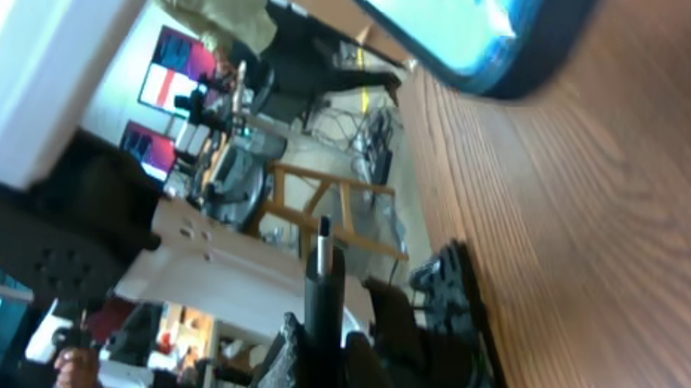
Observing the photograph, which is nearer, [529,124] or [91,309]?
[91,309]

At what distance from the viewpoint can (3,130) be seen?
0.239 m

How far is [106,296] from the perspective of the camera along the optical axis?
0.961 feet

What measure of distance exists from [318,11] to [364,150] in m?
2.353

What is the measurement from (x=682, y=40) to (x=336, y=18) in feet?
1.681

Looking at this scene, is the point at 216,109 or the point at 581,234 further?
the point at 216,109

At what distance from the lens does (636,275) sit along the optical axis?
388 mm

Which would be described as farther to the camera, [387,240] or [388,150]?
[388,150]

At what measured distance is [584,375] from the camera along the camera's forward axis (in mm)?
400

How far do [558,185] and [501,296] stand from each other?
0.420 ft

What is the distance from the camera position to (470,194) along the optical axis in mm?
611

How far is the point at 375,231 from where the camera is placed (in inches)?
108.60

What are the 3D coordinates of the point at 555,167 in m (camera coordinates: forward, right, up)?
(0.500, 0.216, 0.028)

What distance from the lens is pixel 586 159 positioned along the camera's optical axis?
469mm

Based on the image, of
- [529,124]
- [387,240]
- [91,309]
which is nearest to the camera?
[91,309]

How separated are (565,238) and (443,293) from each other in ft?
0.497

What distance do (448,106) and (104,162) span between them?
21.12 inches

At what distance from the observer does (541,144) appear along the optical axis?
1.731ft

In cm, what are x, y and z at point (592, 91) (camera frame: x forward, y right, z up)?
(48.8, 25.0, 10.4)

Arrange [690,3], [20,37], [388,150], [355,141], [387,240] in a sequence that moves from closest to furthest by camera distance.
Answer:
[20,37] < [690,3] < [387,240] < [388,150] < [355,141]

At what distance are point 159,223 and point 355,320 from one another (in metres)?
0.164

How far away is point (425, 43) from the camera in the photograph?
0.063 meters

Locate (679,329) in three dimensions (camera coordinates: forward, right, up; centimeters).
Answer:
(34.8, 23.9, -9.6)
